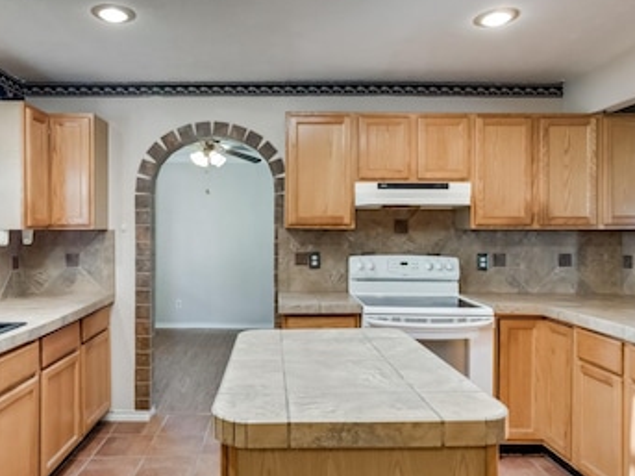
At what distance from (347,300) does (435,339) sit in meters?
0.56

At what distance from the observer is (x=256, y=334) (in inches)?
80.1

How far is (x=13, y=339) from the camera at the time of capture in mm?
2130

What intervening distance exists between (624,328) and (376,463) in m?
1.83

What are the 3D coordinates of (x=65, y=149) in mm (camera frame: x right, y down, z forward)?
(-1603, -563, 3154)

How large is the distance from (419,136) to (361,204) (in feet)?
1.90

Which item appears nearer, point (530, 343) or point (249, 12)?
point (249, 12)

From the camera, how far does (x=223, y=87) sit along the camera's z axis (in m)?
3.58

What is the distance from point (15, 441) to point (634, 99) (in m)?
3.72

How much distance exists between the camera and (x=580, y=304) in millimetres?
3218

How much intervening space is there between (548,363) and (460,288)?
2.59 feet

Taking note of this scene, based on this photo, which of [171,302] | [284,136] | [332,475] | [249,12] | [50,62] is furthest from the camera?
[171,302]

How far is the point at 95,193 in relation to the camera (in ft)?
10.6

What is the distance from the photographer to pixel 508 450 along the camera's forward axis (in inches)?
130

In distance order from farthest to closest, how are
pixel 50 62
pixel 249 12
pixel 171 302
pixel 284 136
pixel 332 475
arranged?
pixel 171 302
pixel 284 136
pixel 50 62
pixel 249 12
pixel 332 475

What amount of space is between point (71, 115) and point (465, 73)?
2.54 m

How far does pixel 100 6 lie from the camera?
229cm

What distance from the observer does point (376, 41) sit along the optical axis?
289 cm

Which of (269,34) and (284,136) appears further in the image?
(284,136)

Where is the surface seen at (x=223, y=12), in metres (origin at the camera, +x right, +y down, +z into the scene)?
(-0.45, -1.04, 2.41)

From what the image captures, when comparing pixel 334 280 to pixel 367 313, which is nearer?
pixel 367 313

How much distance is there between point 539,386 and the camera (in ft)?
10.5

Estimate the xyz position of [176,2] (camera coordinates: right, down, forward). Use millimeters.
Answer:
(-635, -1044, 2287)
